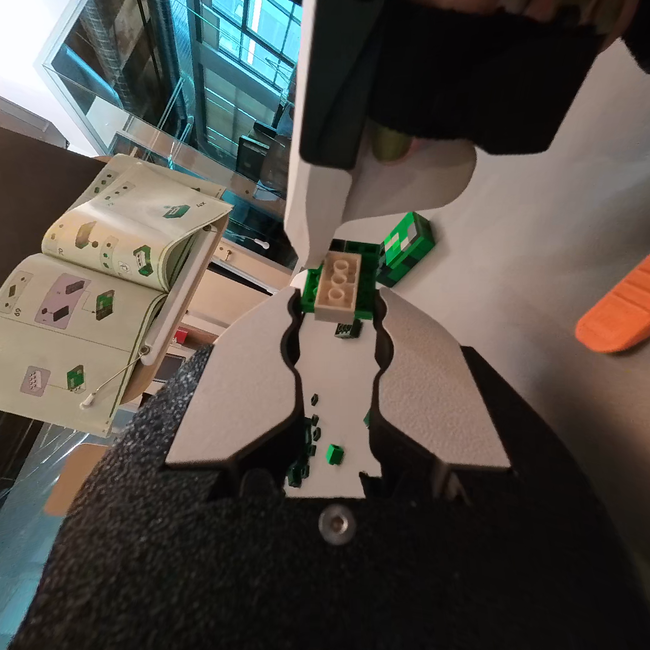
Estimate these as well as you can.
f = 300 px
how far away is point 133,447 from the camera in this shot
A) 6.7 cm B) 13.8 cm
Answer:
A
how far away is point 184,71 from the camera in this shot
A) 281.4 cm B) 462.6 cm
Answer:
B
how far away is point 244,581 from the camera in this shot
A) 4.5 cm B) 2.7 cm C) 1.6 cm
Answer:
A
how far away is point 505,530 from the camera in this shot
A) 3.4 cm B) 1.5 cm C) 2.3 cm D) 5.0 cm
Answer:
D
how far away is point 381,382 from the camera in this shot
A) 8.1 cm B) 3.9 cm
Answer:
A
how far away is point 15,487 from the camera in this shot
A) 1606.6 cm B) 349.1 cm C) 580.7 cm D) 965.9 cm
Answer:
B
